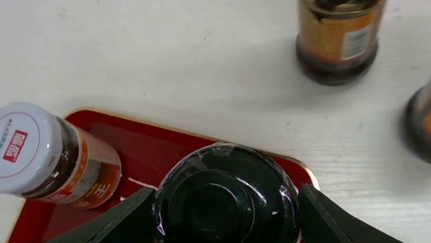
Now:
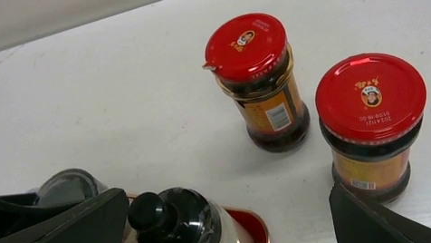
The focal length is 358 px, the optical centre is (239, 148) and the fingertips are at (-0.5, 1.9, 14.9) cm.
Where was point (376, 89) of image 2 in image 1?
out of view
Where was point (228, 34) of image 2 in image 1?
out of view
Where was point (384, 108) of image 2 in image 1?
out of view
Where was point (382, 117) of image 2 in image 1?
out of view
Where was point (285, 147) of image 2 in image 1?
[343, 81]
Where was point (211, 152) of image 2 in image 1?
[241, 75]
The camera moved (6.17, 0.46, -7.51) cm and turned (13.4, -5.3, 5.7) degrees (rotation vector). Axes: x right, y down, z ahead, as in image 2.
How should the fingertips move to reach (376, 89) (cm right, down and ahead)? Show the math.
Match in image 1: out of view, so can't triangulate
Depth ~ 22.1 cm
Right of the camera = (x - centre x) * depth / focal length = (376 - 239) * 22.1 / 358 = 8.5 cm
Down from the camera = (y - centre y) * depth / focal length = (89 - 148) * 22.1 / 358 = -3.6 cm
From the fingertips = (right, down, depth) - fingertips = (8.5, -3.6, 22.1) - (-0.5, 1.9, 14.9) = (9.0, -5.5, 7.2) cm
Would closing now pinch that exact spot? no
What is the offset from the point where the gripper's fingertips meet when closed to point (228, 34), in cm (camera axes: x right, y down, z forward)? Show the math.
Match in image 1: out of view, so can't triangulate
Depth ~ 28.4 cm
Right of the camera = (x - centre x) * depth / focal length = (228 - 239) * 28.4 / 358 = -0.9 cm
Down from the camera = (y - centre y) * depth / focal length = (34 - 148) * 28.4 / 358 = -9.0 cm
From the fingertips = (right, down, depth) - fingertips = (-0.9, -9.0, 28.4) - (-0.5, 1.9, 14.9) = (-0.4, -10.9, 13.5) cm
Would closing now pinch that exact spot? no
